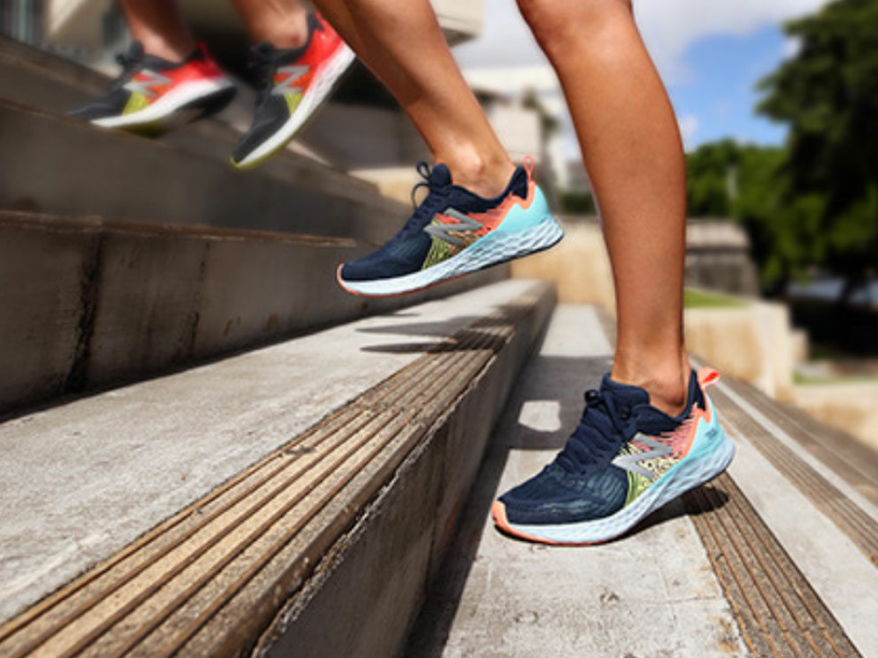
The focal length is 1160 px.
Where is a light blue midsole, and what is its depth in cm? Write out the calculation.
Pixel: (651, 498)
Opposite edges: (526, 536), (734, 443)
Size in the image = √((734 - 526)² + (536 - 443)²) = 228 px
Real size ≈ 23.7 cm
Depth = focal length · real size / size in the image = 1160 · 23.7 / 228 = 120.6 cm
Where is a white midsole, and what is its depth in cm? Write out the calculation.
Pixel: (465, 260)
Opposite edges: (345, 288), (560, 229)
Size in the image = √((560 - 345)² + (288 - 229)²) = 223 px
Real size ≈ 27.6 cm
Depth = focal length · real size / size in the image = 1160 · 27.6 / 223 = 143.6 cm
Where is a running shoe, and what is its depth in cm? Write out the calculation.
Pixel: (618, 465)
Opposite edges: (505, 530), (714, 411)
Size in the image = √((714 - 505)² + (530 - 411)²) = 241 px
Real size ≈ 25.1 cm
Depth = focal length · real size / size in the image = 1160 · 25.1 / 241 = 120.8 cm
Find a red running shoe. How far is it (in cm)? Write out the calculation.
Pixel: (159, 91)
Opposite edges: (69, 111), (229, 79)
Size in the image = √((229 - 69)² + (111 - 79)²) = 163 px
Real size ≈ 25.7 cm
Depth = focal length · real size / size in the image = 1160 · 25.7 / 163 = 182.9 cm
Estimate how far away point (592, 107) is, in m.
1.236
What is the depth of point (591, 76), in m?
1.239
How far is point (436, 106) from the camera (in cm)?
145.4
